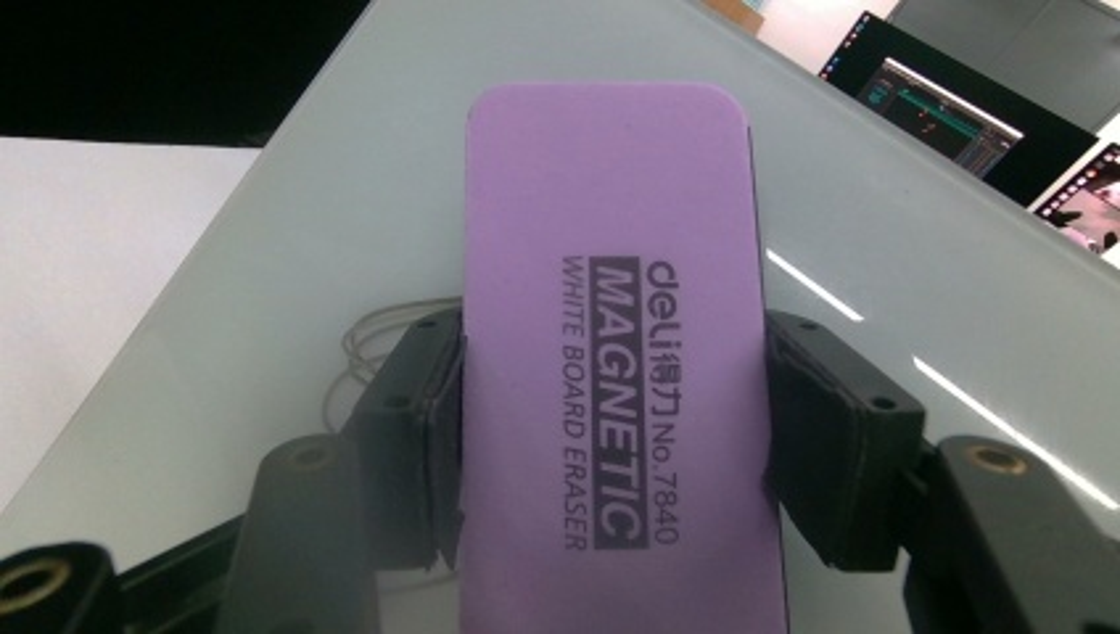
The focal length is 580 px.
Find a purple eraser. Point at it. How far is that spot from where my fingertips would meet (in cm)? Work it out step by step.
Where the fingertips would meet: pixel (604, 350), depth ~ 11.2 cm
Purple eraser: pixel (619, 542), depth ~ 8.6 cm
Forward = object depth - fingertip depth = 8.6 - 11.2 = -2.6 cm
Right of the fingertips ~ 0.0 cm
Down from the fingertips ~ 2.7 cm
Straight-line distance = sqrt(forward**2 + right**2 + down**2) = sqrt((-2.6)**2 + 0.0**2 + 2.7**2) = 3.7 cm
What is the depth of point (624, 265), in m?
0.091
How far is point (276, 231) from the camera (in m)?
0.181
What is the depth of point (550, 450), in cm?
8.8
